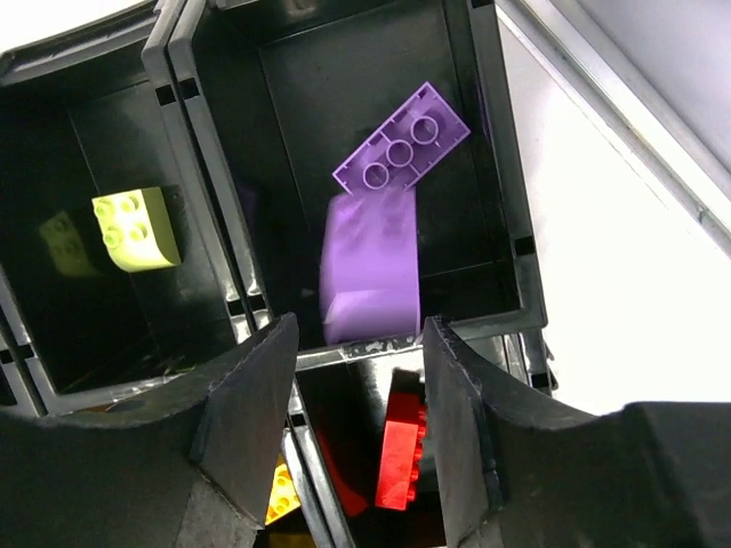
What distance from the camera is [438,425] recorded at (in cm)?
12.0

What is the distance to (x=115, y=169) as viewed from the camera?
0.261 meters

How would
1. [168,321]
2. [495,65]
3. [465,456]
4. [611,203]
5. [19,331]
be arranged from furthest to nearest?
1. [168,321]
2. [611,203]
3. [19,331]
4. [495,65]
5. [465,456]

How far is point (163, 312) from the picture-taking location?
0.931ft

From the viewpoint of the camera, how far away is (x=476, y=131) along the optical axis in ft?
0.650

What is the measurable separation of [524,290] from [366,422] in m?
0.160

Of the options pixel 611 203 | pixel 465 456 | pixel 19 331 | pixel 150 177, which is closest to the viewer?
pixel 465 456

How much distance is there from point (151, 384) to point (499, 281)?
0.555 ft

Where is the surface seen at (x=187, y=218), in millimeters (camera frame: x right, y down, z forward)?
(-110, -32, 265)

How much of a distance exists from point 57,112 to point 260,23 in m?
0.132

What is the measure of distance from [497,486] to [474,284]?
167mm

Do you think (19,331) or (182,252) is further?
(182,252)

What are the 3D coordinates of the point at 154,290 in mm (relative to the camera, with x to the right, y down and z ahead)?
(-138, 12, 280)

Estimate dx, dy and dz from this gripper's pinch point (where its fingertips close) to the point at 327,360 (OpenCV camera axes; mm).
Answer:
(-15, 19, 42)

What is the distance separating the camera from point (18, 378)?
0.212 meters

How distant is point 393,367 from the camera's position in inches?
11.06

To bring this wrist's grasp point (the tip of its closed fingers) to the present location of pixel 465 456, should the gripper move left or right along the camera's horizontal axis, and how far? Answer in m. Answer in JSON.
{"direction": "right", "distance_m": 0.023}

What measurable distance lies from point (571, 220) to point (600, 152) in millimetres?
38

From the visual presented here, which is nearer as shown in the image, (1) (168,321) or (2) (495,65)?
(2) (495,65)

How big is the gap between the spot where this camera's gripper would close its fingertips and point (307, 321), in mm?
76

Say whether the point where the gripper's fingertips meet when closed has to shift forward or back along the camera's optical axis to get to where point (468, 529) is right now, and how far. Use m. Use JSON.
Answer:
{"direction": "back", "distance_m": 0.066}

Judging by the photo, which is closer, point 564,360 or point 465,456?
point 465,456

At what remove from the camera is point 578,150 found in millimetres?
235

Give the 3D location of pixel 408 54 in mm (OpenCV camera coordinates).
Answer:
(17, -110, 227)

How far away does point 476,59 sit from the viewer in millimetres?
156

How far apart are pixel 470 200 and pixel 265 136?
111 mm

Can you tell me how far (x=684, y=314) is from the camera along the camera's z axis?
0.826 ft
